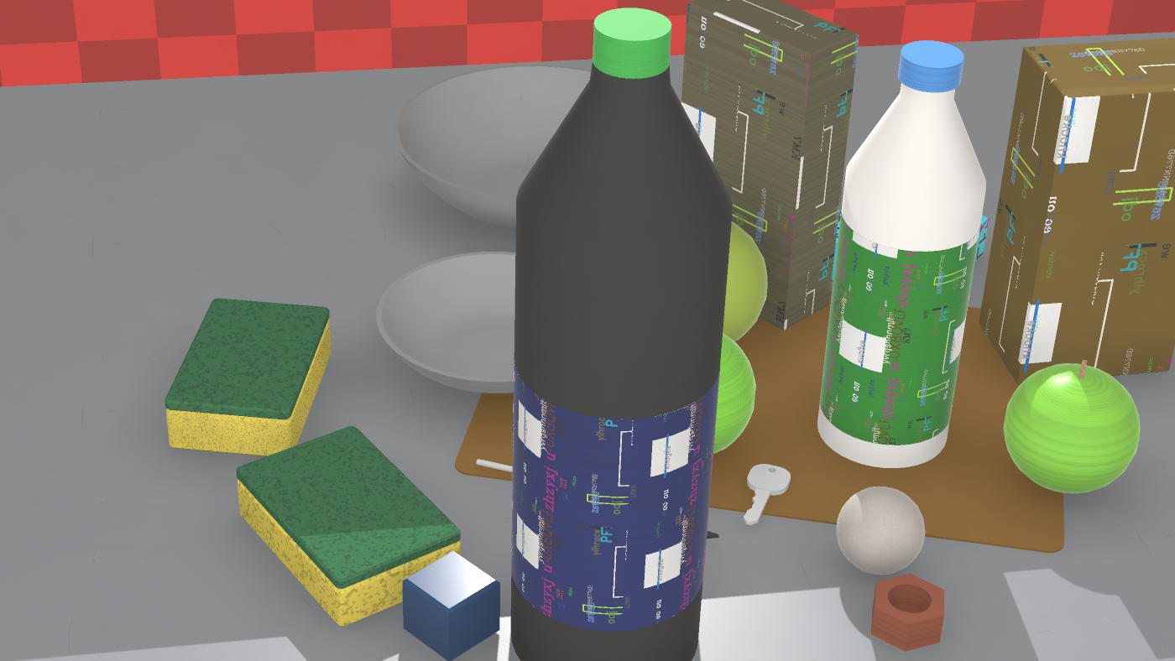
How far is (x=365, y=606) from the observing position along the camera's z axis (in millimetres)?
961

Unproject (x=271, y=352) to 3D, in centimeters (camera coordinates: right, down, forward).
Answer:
(-16.8, 1.2, 109.4)

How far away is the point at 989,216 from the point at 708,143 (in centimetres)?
23.2

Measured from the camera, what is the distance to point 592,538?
2.878ft

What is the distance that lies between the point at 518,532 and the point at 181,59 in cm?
73.6

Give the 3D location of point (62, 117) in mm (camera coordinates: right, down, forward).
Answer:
(-351, -142, 1376)

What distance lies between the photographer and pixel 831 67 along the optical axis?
110.4 centimetres

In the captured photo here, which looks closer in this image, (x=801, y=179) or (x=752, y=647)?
(x=752, y=647)

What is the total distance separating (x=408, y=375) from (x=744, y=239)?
0.200 m

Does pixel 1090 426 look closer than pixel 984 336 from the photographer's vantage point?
Yes

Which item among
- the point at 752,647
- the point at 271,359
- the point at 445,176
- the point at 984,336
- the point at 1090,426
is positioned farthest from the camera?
the point at 445,176

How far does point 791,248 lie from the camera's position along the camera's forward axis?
3.777 ft

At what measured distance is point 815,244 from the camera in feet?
3.830

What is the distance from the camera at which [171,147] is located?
1.346 m

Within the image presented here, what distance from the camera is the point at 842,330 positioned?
104.9cm

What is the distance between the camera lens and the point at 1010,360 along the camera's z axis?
3.774 feet
